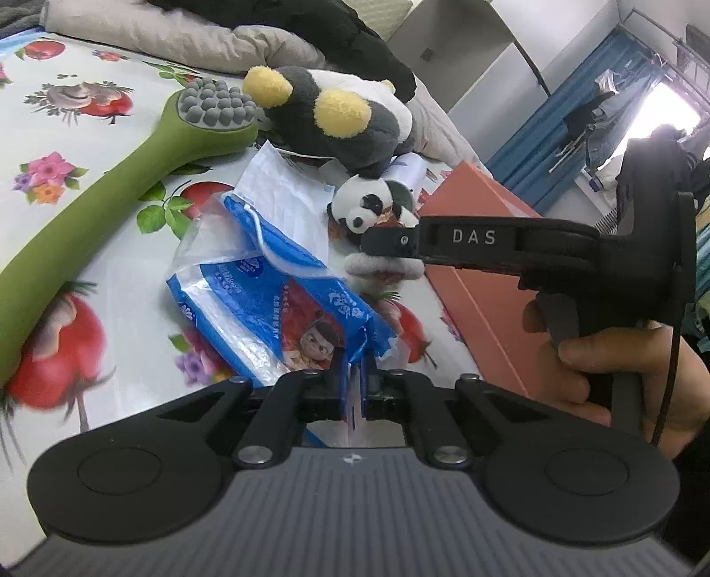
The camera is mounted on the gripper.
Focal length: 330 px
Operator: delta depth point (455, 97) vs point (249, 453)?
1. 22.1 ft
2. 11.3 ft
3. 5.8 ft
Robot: 3. 5.8 ft
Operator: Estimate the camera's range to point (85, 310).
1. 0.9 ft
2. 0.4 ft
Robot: 2. 0.4 ft
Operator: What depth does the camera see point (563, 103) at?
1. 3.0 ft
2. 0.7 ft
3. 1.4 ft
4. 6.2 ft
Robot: 4. 6.2 ft
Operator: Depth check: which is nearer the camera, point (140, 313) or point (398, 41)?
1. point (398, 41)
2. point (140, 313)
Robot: 2. point (140, 313)
